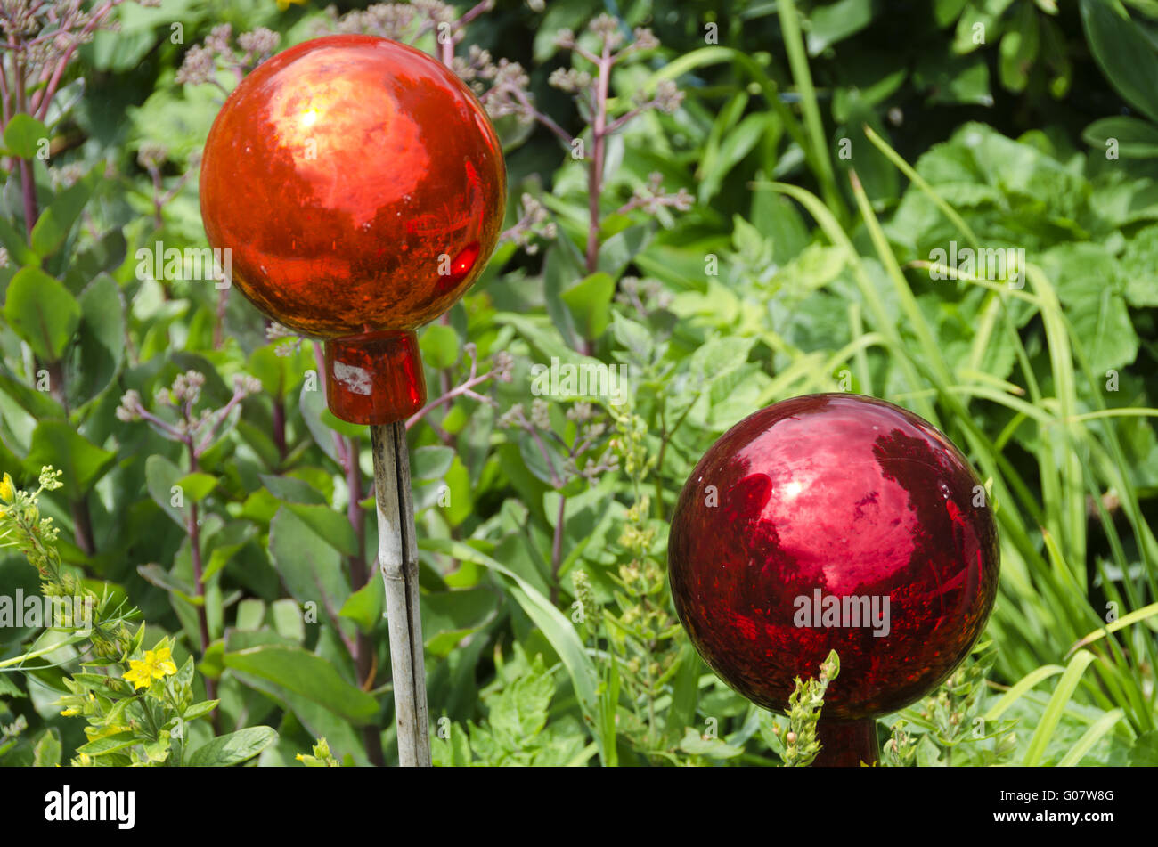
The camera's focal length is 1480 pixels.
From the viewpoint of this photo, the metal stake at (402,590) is 589 millimeters away.
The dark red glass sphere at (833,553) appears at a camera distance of 524 millimeters.
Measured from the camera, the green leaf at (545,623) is 702 millimeters away.
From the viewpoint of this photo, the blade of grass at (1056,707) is 683 millimeters away.
